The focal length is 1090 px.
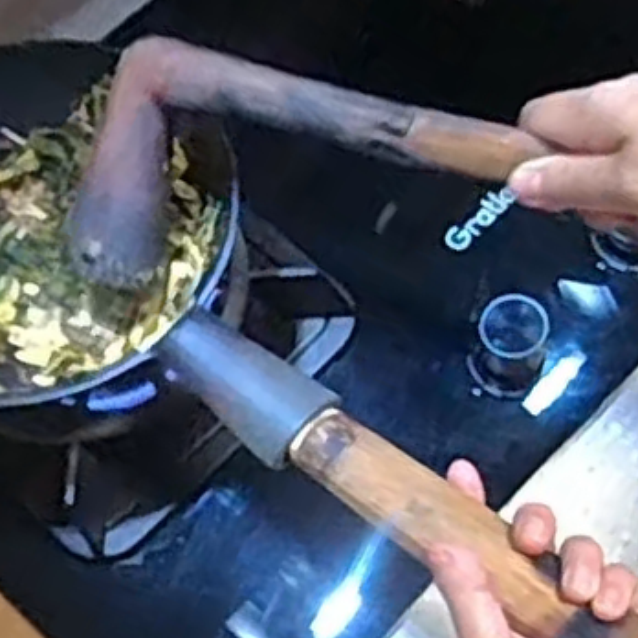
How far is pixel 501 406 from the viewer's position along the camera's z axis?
26.56 inches

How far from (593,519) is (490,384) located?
10.7 centimetres

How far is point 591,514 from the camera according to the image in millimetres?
640

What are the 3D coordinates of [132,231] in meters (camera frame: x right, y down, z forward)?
(-0.091, -0.042, 0.570)

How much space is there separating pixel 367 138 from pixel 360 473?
150mm

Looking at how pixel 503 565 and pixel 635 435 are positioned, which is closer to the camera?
pixel 503 565

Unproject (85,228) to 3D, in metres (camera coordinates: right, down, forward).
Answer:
(-0.114, -0.043, 0.567)

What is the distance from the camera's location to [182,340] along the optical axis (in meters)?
0.544

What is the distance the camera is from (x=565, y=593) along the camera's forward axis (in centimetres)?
43.3

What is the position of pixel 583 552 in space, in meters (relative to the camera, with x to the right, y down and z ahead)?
(0.112, 0.099, 0.445)

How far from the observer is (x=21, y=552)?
0.673 meters

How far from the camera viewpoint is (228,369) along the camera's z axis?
535 millimetres

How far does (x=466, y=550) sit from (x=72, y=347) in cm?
26.9

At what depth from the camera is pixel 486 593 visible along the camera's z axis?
1.451ft

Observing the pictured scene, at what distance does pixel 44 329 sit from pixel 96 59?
158 millimetres

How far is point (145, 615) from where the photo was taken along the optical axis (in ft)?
2.106

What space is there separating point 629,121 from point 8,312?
0.373 m

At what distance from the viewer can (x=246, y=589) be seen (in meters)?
0.649

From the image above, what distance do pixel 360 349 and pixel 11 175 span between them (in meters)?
0.224
